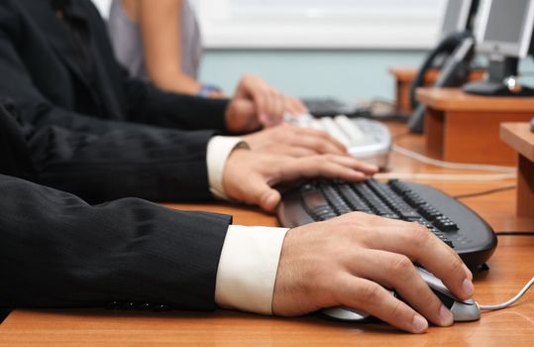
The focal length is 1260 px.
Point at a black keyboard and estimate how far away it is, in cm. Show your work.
Location: (393, 207)
Opposite edges: (288, 191), (492, 231)
Apparent size = sqrt((492 - 288)^2 + (231 - 191)^2) = 208 px
True size: about 21.2 cm
Distance from the camera = focal length * true size / apparent size = 1260 * 21.2 / 208 = 128.4 cm
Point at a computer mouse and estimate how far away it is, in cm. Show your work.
Location: (434, 286)
Opposite edges: (321, 311), (476, 301)
Apparent size = sqrt((476 - 321)^2 + (311 - 301)^2) = 155 px
True size: about 13.4 cm
Distance from the camera = focal length * true size / apparent size = 1260 * 13.4 / 155 = 108.9 cm
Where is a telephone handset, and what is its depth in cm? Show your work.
Location: (448, 70)
Opposite edges: (408, 126), (469, 33)
Apparent size = sqrt((469 - 408)^2 + (126 - 33)^2) = 111 px
True size: about 19.3 cm
Distance from the camera = focal length * true size / apparent size = 1260 * 19.3 / 111 = 219.1 cm
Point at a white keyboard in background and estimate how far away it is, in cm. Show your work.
Location: (353, 135)
Opposite edges: (288, 116), (390, 150)
Apparent size = sqrt((390 - 288)^2 + (150 - 116)^2) = 108 px
True size: about 14.5 cm
Distance from the camera = focal length * true size / apparent size = 1260 * 14.5 / 108 = 169.2 cm
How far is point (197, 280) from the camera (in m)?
1.098
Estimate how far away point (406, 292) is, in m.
1.071
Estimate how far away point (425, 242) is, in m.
1.081
